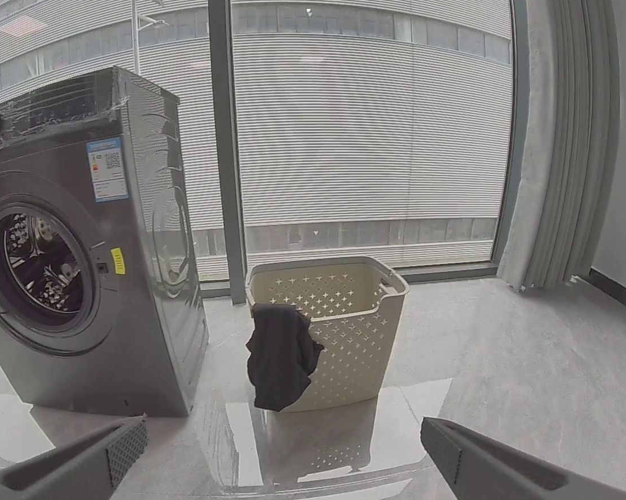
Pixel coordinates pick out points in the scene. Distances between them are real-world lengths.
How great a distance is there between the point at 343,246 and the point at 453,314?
0.59 metres

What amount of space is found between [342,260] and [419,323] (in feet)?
1.69

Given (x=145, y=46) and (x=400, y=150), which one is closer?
(x=145, y=46)

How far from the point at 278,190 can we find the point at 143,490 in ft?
3.85

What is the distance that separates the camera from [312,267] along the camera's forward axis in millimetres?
849

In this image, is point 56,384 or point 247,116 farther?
point 247,116

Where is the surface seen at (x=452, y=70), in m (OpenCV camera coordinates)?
(0.676, -0.856, 1.238)

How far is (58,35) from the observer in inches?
32.85

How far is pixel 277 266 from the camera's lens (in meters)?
0.82

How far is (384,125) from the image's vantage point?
4.186ft

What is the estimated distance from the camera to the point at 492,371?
0.87 metres

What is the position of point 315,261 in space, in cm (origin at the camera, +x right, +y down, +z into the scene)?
(0.8, 3.4, 85.0)

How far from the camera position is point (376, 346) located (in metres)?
0.70

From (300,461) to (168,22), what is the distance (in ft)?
5.15

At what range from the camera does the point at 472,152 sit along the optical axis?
1.40 metres

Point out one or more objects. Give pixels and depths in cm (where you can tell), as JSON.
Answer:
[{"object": "curtain", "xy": [563, 65]}, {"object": "basket", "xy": [345, 327], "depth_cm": 64.5}]

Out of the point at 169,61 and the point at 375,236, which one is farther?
the point at 375,236

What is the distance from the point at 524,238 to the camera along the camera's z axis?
1.30 metres
